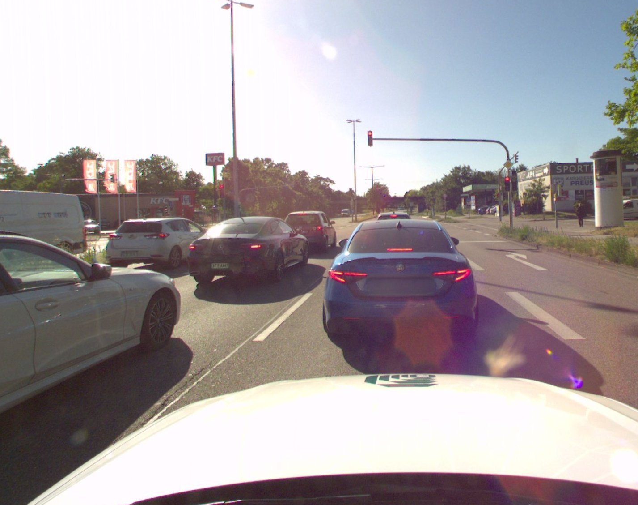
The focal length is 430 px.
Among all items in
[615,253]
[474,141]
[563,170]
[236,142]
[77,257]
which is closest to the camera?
[77,257]

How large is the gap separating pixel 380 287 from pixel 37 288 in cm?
300

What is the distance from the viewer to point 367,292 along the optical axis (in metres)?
4.74

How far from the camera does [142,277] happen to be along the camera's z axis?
5216mm

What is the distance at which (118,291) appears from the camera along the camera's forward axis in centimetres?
473

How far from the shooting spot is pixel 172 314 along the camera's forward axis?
580 cm

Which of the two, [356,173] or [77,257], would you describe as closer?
[77,257]

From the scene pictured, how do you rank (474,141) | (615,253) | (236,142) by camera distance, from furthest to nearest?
1. (236,142)
2. (474,141)
3. (615,253)

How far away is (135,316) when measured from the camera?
16.3ft

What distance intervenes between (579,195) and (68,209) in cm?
5274

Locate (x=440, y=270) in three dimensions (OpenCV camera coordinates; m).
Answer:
(1.35, 0.20, 4.62)

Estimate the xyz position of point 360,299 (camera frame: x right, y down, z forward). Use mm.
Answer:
(483, 488, 4677)

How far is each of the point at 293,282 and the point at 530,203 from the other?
49015 millimetres

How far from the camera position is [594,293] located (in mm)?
7168

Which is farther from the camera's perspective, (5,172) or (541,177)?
(5,172)

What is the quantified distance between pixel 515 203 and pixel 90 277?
179 ft

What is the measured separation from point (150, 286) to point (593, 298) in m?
6.70

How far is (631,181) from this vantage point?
47914mm

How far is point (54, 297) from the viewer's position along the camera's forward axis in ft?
13.0

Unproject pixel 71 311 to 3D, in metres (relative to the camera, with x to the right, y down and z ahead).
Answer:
(-1.99, 0.46, 4.10)

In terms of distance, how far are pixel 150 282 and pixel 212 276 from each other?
16.2ft

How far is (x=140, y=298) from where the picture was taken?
5.05 meters

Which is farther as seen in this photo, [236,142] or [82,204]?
[236,142]
